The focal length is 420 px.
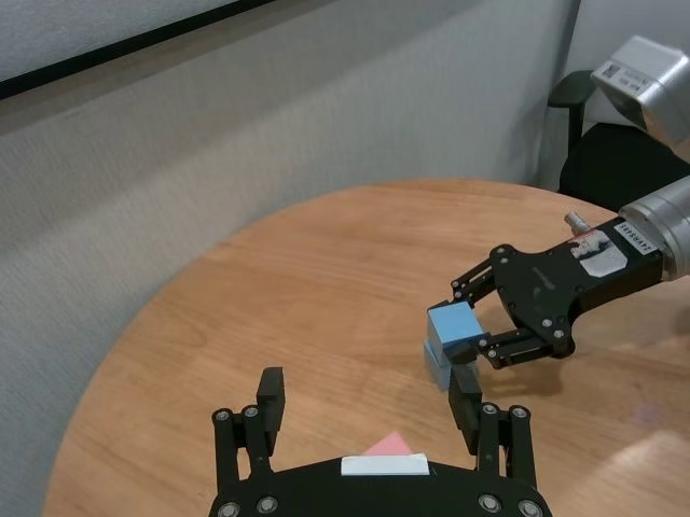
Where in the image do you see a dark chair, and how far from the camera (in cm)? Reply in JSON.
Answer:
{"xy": [604, 140], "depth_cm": 115.8}

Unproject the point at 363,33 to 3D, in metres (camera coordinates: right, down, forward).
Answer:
(0.035, -0.336, 0.617)

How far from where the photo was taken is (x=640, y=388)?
1.004 feet

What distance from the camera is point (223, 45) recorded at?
0.466 meters

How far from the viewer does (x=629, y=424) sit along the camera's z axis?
289 millimetres

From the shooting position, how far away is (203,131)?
0.483m

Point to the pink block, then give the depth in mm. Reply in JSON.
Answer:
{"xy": [391, 444], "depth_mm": 277}

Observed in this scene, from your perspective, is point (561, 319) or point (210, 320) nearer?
point (561, 319)

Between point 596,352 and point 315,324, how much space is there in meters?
0.241

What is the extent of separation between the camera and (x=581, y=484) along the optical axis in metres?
0.267

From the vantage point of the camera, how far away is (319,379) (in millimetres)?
363

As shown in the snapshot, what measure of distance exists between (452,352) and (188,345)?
26.4cm

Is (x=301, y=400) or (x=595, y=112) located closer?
(x=301, y=400)

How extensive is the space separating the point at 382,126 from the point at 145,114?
16.00 inches

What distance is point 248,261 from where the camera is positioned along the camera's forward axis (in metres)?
0.508

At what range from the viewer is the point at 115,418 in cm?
37.0

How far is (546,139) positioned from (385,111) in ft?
2.867

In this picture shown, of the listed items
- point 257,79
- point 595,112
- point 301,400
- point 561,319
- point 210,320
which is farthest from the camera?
point 595,112

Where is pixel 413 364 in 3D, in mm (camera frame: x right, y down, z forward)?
(62, 86, 357)
